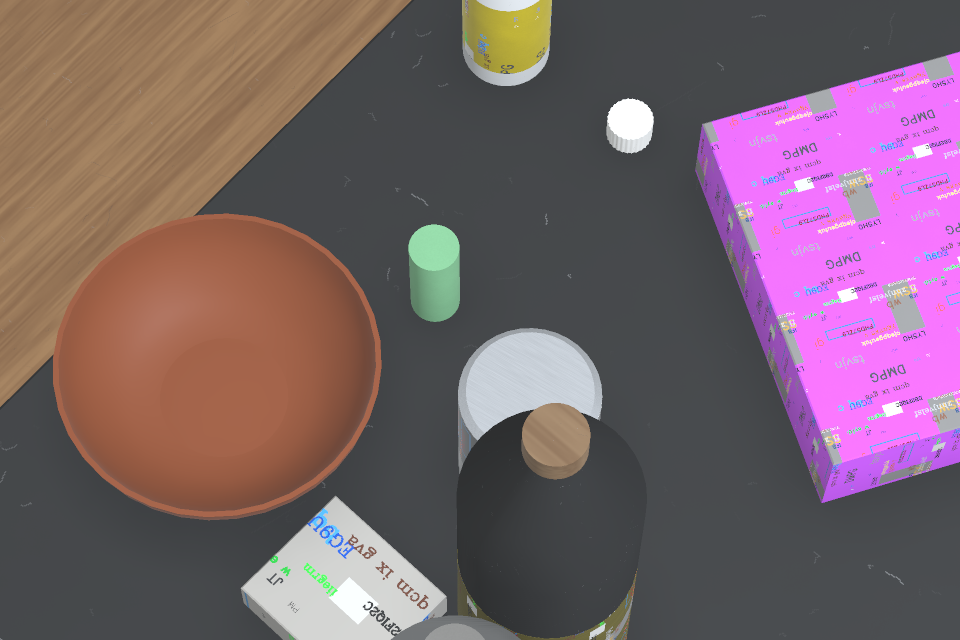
Operator: How far off is the bottle at (550, 527) from whoever took this picture?
Robot: About 137 centimetres from the camera.
Operator: If you measured straight from the box at (340, 583) to the cylinder at (434, 272) with a ruler, what would you get?
Robot: They're about 17 centimetres apart.
Operator: What's the camera depth reading for the bowl at (217, 366)?
Robot: 169 centimetres, roughly.
Operator: The bowl at (217, 366) from the bottle at (550, 527), distance?
Robot: It comes to 37 centimetres.
Operator: For this image, determine the depth of pixel (398, 444).
Robot: Around 167 centimetres.
Operator: What distance is the cylinder at (434, 272) from the camera at?
Robot: Roughly 164 centimetres from the viewpoint.
Operator: For pixel (451, 501) and pixel (513, 637), how much farther from the camera is the first?
Robot: Pixel (451, 501) is 28 centimetres farther back.
